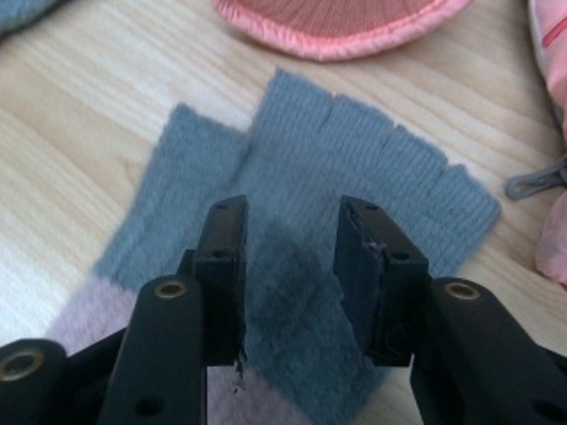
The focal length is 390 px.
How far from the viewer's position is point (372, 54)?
0.548 ft

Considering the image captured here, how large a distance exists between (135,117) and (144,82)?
1.7 centimetres

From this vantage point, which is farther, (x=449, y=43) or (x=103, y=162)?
(x=449, y=43)

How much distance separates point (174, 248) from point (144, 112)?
0.06 metres

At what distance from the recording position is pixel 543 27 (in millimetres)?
154

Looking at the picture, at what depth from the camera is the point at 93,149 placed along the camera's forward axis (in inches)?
5.55

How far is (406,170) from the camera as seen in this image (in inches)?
4.82

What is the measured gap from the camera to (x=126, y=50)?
0.16 m

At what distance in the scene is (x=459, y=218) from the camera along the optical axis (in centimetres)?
13.2

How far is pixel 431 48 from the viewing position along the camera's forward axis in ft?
0.56

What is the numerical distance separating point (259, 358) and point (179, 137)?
86 millimetres

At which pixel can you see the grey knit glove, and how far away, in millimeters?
(341,177), 117 millimeters

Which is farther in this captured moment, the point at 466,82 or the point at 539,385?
the point at 466,82

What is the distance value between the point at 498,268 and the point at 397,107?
0.233ft

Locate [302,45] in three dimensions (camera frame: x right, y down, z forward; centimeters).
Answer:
(0.7, -6.7, 15.4)

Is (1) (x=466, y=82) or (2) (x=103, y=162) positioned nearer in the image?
(2) (x=103, y=162)

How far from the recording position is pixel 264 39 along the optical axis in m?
0.15

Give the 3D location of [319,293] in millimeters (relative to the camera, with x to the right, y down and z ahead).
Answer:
(10, 22, 104)
